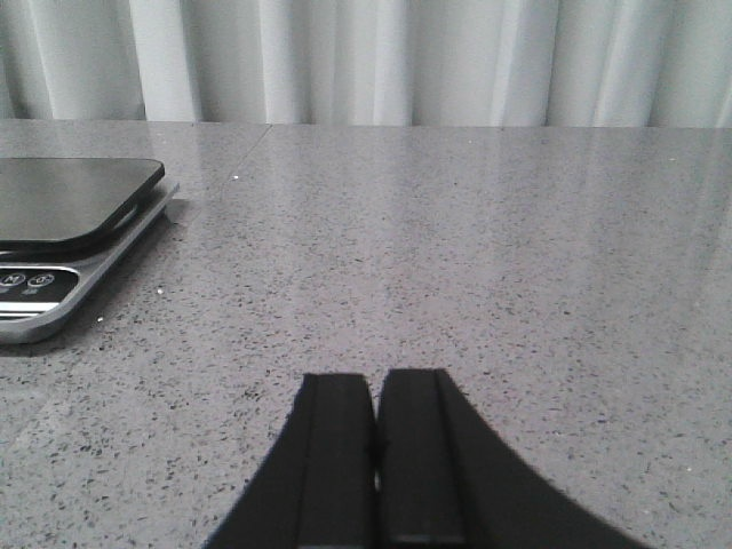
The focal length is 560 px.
Query: How much further away from here is pixel <52, 46> than pixel <566, 512> (m)? Round it.
Result: 0.59 m
Query: Pixel <184, 121> further away than pixel <411, 261>? Yes or no?
Result: Yes
Query: How much deeper does pixel <370, 73> sit in the image than pixel <694, 436> (m)? Round it.
Result: 0.45 m
